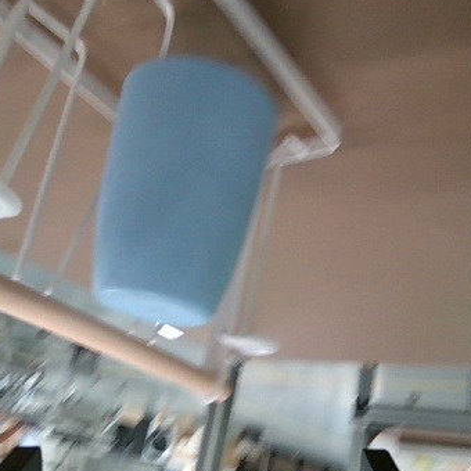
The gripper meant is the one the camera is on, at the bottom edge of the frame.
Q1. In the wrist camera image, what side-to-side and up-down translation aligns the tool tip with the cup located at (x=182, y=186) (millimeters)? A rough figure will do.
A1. left by 13, up by 85

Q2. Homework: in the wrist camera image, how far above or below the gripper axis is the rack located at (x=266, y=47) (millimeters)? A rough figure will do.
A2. up by 162

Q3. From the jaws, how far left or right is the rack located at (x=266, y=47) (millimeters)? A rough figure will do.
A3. right by 25

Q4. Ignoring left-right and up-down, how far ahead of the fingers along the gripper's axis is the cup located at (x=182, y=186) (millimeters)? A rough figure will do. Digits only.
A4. 61

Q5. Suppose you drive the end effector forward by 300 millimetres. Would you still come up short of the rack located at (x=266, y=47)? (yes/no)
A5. No

